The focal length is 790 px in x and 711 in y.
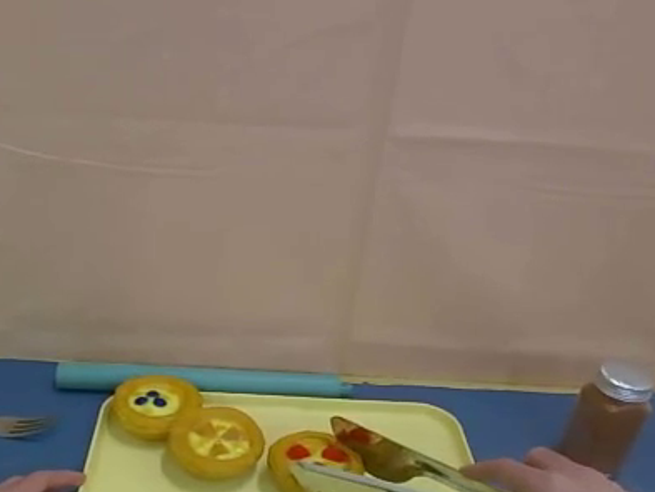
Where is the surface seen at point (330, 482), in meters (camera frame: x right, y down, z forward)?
(0.002, 0.190, 0.558)

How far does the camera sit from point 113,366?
0.69m

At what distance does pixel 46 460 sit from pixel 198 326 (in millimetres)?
188

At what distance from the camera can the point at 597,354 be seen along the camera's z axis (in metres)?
0.76

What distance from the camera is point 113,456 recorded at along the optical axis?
601mm

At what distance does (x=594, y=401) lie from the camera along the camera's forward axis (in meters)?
0.65

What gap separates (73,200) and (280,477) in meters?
0.30

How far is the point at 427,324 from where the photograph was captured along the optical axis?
732mm

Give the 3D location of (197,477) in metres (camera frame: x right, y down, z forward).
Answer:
(-0.100, 0.199, 0.592)

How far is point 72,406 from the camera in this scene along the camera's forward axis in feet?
2.15

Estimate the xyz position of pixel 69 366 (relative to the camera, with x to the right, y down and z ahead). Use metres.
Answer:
(-0.232, 0.120, 0.689)

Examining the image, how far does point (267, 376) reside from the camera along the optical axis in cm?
72.1

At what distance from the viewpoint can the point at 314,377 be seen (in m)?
0.73

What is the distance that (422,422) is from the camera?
2.257 ft
